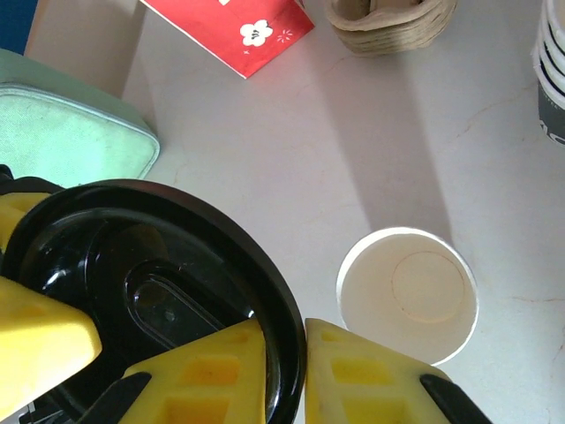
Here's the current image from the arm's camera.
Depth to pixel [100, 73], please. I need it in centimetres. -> The depth is 64 centimetres.
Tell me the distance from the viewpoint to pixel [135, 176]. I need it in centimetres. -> Close to 52 centimetres.
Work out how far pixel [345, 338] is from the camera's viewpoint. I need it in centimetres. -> Depth: 8 centimetres.
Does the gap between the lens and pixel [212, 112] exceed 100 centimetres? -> No
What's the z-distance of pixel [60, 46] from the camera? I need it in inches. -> Approximately 23 inches.
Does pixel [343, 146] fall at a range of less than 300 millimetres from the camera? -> No
